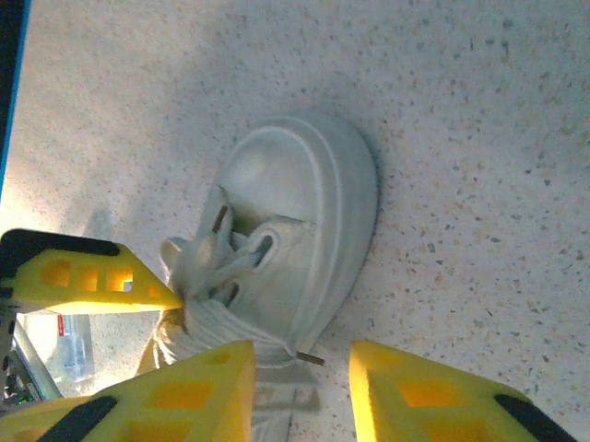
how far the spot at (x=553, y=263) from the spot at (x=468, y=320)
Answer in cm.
4.3 centimeters.
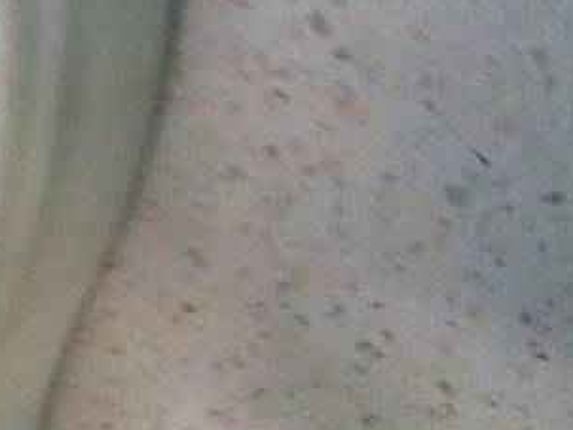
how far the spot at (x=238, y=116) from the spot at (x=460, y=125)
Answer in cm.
4.2 centimeters.
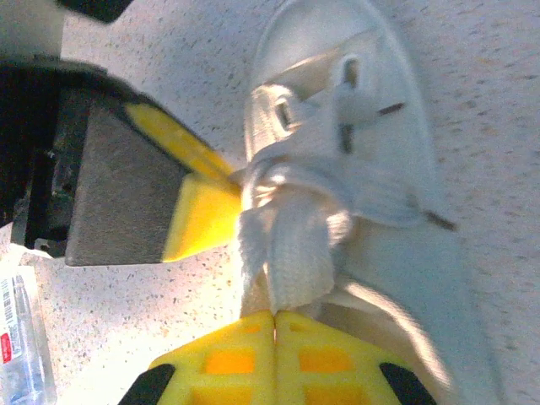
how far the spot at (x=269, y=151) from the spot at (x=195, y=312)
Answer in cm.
15.7 centimeters.
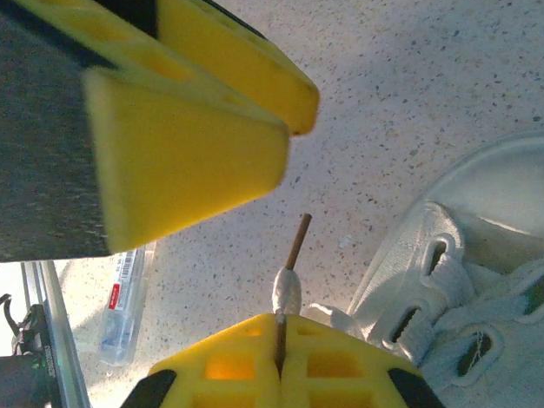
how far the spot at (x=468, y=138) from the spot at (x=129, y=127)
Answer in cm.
19.7 centimeters.
